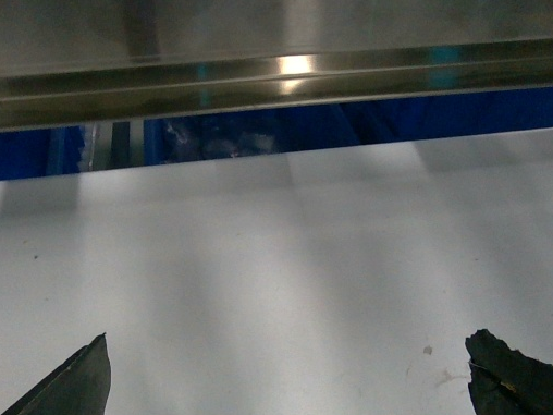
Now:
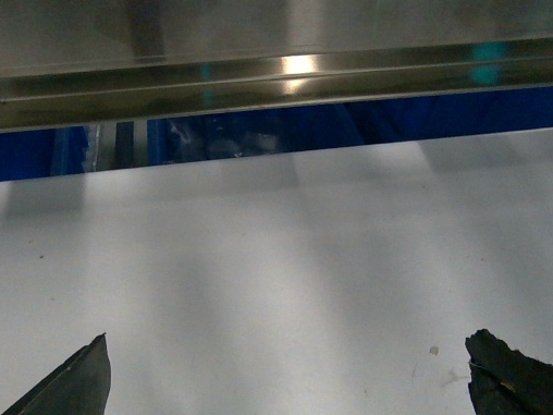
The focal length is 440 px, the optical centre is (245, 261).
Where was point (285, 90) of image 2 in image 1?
[280, 91]
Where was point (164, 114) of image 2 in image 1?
[161, 114]
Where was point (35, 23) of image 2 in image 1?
[29, 23]
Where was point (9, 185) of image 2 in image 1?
[3, 185]
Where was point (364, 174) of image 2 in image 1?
[359, 175]
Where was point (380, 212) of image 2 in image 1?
[375, 213]
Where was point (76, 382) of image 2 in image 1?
on the gripper
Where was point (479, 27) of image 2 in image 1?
[473, 29]
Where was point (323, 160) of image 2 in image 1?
[319, 161]
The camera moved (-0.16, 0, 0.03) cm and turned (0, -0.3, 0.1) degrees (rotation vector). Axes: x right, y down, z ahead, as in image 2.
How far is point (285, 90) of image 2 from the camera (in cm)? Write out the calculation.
Same point in image 1: (280, 91)
Lens distortion: small
Corrected for the turn = (280, 91) rotated by (0, 0.3, -0.1) degrees = (282, 91)
Shift in x = 282 - 285 = -3 px, too small to triangulate
Estimated depth ≈ 25.1 cm
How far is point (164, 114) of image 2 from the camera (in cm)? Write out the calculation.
Same point in image 1: (161, 114)
Lens distortion: small
Corrected for the turn = (161, 114) rotated by (0, 0.3, -0.1) degrees = (163, 114)
Shift in x = 163 - 164 = -1 px, too small to triangulate
Estimated depth ≈ 24.8 cm
